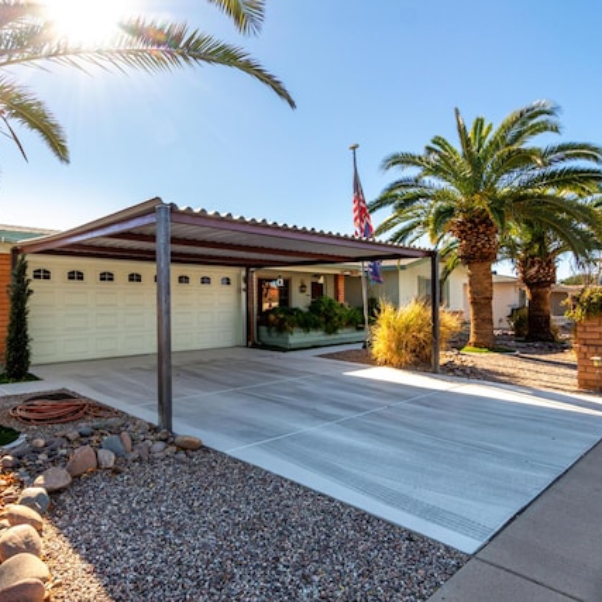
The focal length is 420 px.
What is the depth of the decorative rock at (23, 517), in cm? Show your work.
Opposite edges: (4, 512), (43, 520)
Physical size ≈ 27.7 cm
Apparent size = √((43 − 4)² + (520 − 512)²) = 40 px
Distance from the camera = focal length × physical size ÷ apparent size = 420 × 27.7 ÷ 40 = 290.9 cm
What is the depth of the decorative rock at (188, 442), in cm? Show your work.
Opposite edges: (173, 442), (203, 445)
Physical size ≈ 31.6 cm
Apparent size = √((203 − 173)² + (445 − 442)²) = 30 px
Distance from the camera = focal length × physical size ÷ apparent size = 420 × 31.6 ÷ 30 = 442.4 cm
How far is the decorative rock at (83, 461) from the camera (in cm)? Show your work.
Opposite edges: (81, 446), (81, 476)
Physical size ≈ 27.2 cm
Apparent size = 476 − 446 = 30 px
Distance from the camera = focal length × physical size ÷ apparent size = 420 × 27.2 ÷ 30 = 380.8 cm
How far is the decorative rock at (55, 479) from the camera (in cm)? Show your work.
Opposite edges: (33, 481), (72, 480)
Physical size ≈ 31.7 cm
Apparent size = √((72 − 33)² + (481 − 480)²) = 39 px
Distance from the camera = focal length × physical size ÷ apparent size = 420 × 31.7 ÷ 39 = 341.4 cm
